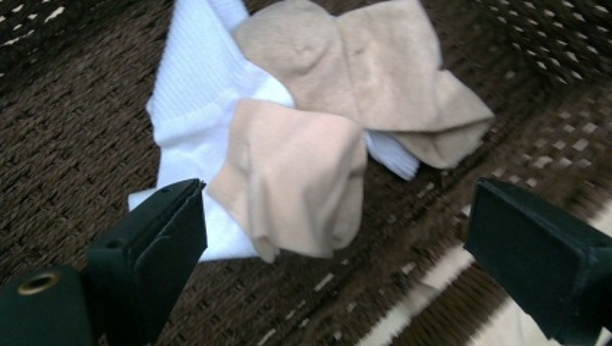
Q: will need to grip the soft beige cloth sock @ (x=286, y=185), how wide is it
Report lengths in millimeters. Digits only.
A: 94
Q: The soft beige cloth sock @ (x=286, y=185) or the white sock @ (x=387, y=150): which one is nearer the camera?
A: soft beige cloth sock
